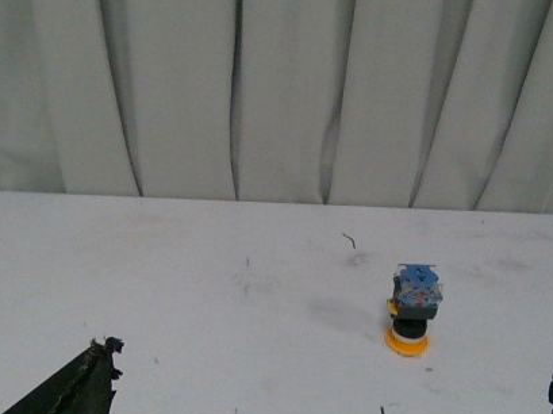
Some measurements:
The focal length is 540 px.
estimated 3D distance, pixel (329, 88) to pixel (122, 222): 11in.
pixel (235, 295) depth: 20in.
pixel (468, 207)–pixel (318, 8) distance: 13in.
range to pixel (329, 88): 24in.
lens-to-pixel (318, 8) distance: 22in.
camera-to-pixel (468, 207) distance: 27in.
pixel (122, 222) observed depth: 25in.
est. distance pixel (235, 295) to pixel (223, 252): 3in.
